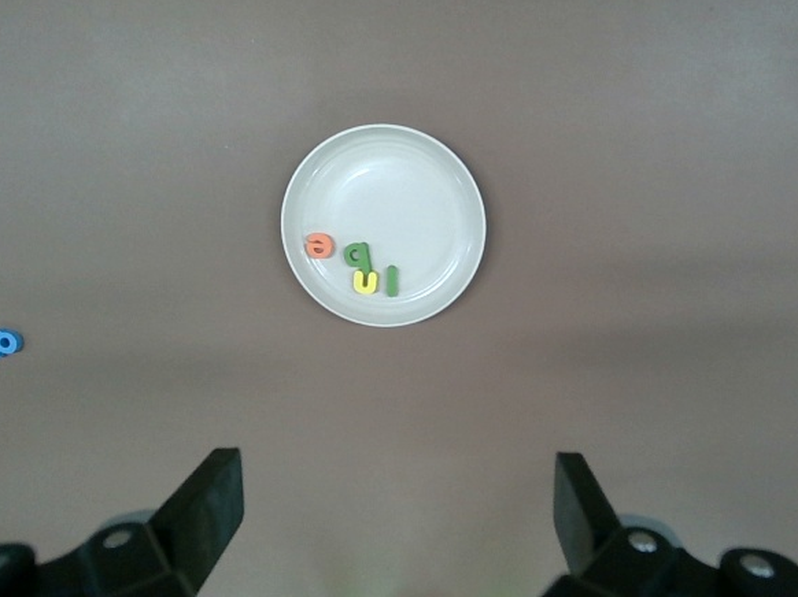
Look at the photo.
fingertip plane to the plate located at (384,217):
38 cm
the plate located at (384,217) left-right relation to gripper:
Left
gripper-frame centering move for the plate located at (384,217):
4 cm to the left and 7 cm up
